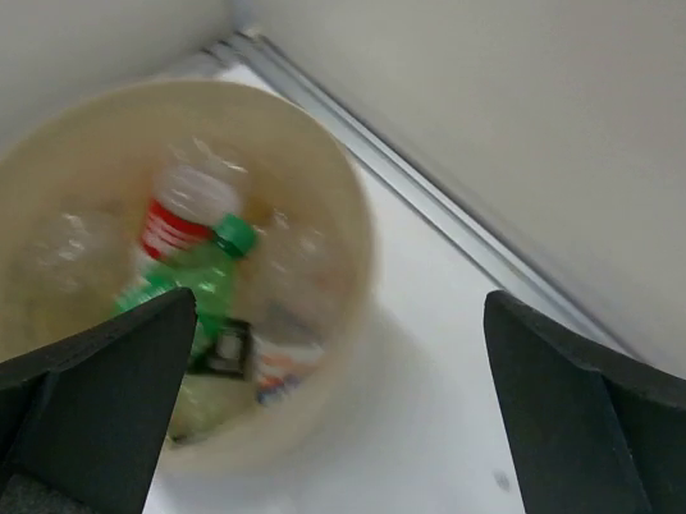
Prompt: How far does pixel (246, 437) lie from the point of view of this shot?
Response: about 25.1 cm

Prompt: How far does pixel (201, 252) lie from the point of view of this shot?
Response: about 36.1 cm

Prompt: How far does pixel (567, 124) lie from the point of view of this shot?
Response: about 40.3 cm

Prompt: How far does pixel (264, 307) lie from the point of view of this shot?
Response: about 38.0 cm

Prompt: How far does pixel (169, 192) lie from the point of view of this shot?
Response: about 35.5 cm

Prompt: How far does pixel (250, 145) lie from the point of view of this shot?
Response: about 35.8 cm

